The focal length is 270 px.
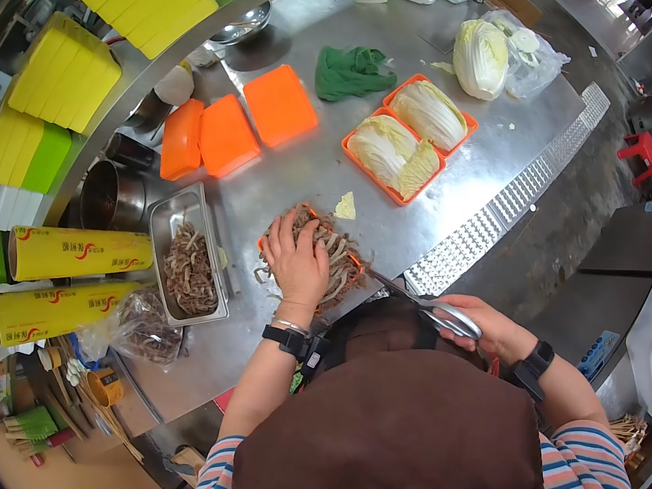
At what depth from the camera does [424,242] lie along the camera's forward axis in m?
0.478

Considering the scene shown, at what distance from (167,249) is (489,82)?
74.2cm

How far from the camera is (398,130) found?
1.437 ft

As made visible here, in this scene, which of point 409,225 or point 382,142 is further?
point 409,225

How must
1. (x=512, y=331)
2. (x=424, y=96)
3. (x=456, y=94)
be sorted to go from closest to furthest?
(x=512, y=331), (x=424, y=96), (x=456, y=94)

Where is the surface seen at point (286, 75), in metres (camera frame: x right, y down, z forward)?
(-0.082, -0.330, 0.459)

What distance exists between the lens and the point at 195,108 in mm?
486

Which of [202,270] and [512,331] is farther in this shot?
[202,270]

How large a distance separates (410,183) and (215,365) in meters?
0.543

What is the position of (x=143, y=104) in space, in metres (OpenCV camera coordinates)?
(-0.463, -0.346, 0.506)

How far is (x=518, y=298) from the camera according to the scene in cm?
115.9

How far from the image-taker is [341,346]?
1.333ft

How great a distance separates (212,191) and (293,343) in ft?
1.201

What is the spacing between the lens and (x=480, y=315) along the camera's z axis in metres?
0.316

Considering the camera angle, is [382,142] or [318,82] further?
[318,82]

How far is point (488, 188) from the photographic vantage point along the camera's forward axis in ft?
1.562

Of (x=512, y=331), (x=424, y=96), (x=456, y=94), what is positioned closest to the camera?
(x=512, y=331)

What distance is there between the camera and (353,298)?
0.493 m

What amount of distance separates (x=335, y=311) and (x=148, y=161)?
0.578 metres

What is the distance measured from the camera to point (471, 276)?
1.201 m

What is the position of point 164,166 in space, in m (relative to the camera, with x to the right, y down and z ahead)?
(-0.361, -0.170, 0.513)

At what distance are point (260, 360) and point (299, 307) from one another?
0.105m

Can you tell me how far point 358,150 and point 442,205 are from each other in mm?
188
